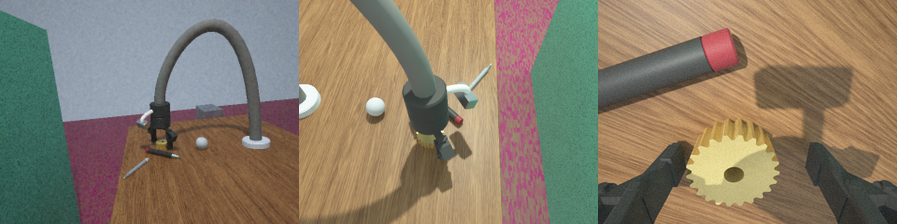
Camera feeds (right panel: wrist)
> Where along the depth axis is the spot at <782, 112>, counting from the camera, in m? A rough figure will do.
Roughly 0.11 meters
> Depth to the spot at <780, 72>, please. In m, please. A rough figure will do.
Roughly 0.10 meters
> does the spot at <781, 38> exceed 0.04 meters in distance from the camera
Yep
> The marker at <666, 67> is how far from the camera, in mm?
Roughly 72 millimeters
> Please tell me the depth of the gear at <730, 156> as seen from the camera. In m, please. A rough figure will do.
Roughly 0.09 meters
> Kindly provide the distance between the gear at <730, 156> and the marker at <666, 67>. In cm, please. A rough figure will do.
Roughly 6 centimeters
